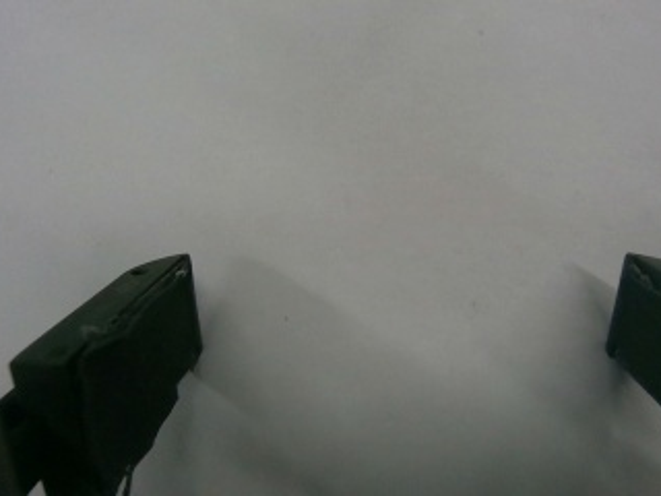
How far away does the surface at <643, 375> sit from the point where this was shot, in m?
approximately 0.074 metres
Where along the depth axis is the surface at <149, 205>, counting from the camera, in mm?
approximately 111 millimetres
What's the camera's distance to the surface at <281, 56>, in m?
approximately 0.119 metres
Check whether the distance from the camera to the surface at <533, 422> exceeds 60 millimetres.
yep
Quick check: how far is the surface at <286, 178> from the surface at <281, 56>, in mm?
approximately 35 millimetres
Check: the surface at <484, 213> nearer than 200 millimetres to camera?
yep
